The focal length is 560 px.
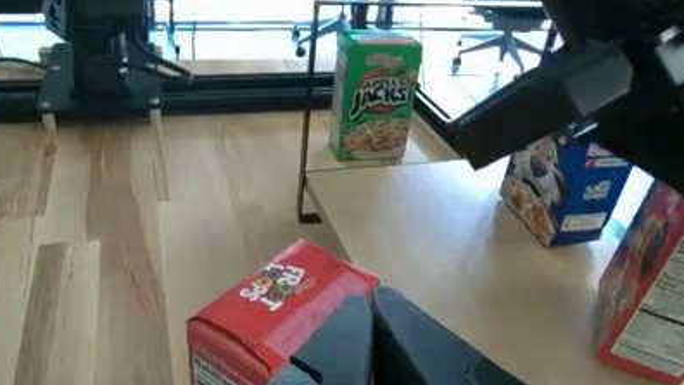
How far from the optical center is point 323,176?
18.00 inches

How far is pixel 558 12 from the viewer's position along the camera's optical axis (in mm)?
222

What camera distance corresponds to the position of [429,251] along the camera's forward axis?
386 mm

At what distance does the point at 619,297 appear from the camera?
31.7 cm

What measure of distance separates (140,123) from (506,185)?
1.276 ft

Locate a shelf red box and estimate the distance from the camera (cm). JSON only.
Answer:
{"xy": [671, 282], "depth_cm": 27.6}

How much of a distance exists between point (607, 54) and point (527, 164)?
9.40 inches

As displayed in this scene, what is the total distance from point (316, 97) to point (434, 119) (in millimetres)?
142

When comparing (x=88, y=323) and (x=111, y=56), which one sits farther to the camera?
(x=111, y=56)

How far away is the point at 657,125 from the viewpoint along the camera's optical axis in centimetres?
22.4

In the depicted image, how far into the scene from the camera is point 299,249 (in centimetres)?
24.4

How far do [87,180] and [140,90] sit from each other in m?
0.15

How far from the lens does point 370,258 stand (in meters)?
0.37

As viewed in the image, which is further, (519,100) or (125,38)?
(125,38)

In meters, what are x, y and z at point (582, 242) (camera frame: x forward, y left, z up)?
(0.401, -0.170, -0.036)

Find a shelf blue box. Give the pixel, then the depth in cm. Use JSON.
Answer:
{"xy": [560, 185], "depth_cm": 38.2}

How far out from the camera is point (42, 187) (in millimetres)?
478

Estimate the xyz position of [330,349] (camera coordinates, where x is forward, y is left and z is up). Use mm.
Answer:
(75, 2, -21)

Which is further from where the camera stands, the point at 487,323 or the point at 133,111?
the point at 133,111
